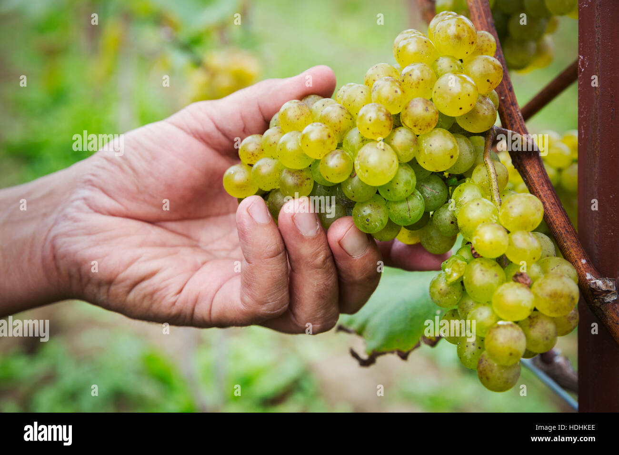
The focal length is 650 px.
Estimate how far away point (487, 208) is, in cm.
21.3
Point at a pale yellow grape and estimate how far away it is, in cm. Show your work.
Location: (455, 37)
Edges: (433, 30), (476, 43)
Size in the image = sqrt((476 - 433)^2 + (43 - 30)^2) = 45 px
Real size ≈ 1.5 cm
Depth = focal length * real size / size in the image = 650 * 1.5 / 45 = 21.7 cm
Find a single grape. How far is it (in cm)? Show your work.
Location: (505, 343)
Edges: (502, 321), (509, 365)
Size in the image = sqrt((509 - 502)^2 + (365 - 321)^2) = 45 px
Real size ≈ 1.4 cm
Depth = focal length * real size / size in the image = 650 * 1.4 / 45 = 20.2 cm
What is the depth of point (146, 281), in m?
0.315
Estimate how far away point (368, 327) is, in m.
0.318
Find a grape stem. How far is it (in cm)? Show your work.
Location: (491, 169)
Edges: (488, 130), (497, 208)
Size in the image = sqrt((497 - 488)^2 + (208 - 130)^2) = 79 px
Real size ≈ 2.7 cm
Depth = focal length * real size / size in the image = 650 * 2.7 / 79 = 22.2 cm
